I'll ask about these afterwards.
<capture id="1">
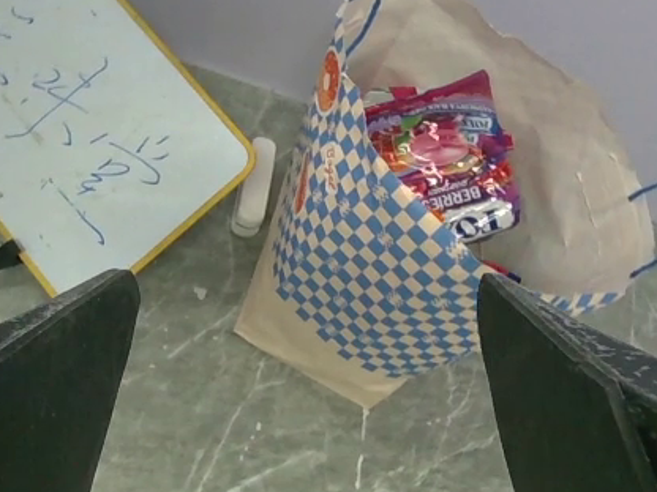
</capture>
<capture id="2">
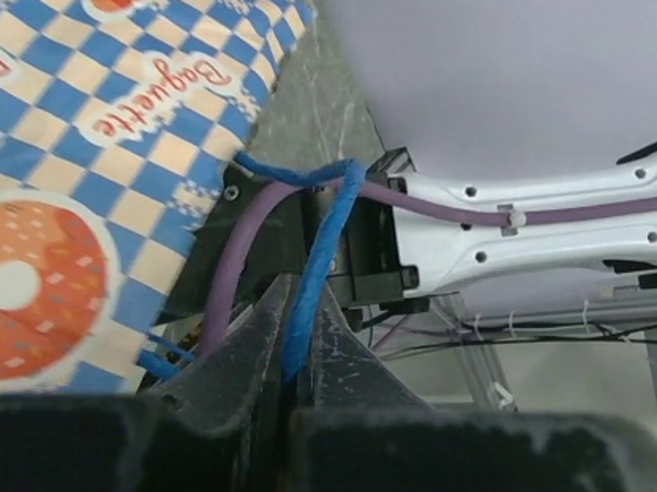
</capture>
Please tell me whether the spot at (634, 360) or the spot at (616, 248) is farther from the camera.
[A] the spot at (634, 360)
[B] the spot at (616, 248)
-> [A]
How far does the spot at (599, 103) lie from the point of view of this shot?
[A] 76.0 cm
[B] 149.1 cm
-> [A]
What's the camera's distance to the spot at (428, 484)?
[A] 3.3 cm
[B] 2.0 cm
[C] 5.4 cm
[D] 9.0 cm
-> [A]
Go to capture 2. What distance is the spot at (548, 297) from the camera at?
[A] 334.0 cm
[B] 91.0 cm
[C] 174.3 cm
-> [B]
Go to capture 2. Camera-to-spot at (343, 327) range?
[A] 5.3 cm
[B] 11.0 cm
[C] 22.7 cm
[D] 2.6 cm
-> [B]
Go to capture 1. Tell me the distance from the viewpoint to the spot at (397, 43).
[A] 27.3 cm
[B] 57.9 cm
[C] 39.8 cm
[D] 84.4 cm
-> [B]
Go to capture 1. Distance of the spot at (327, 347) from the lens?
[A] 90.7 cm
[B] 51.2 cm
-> [B]
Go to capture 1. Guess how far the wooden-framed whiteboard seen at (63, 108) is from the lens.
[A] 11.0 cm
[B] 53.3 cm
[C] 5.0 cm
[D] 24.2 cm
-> [B]
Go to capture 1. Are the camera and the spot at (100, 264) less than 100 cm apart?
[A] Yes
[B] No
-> [A]
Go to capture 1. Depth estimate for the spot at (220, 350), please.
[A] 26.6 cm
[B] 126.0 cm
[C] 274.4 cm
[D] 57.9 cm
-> [D]
